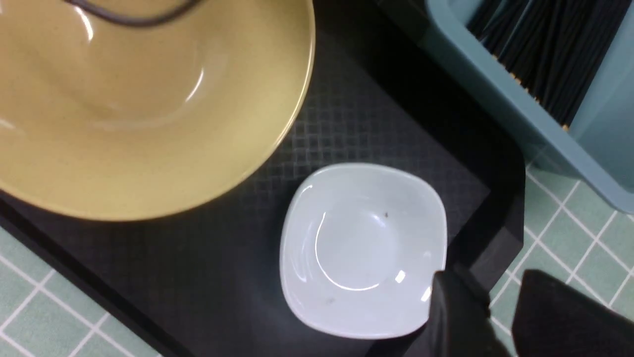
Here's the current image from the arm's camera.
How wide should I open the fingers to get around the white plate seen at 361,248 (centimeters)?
12.5

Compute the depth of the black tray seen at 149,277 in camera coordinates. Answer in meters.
0.332

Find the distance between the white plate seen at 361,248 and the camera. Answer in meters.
0.359

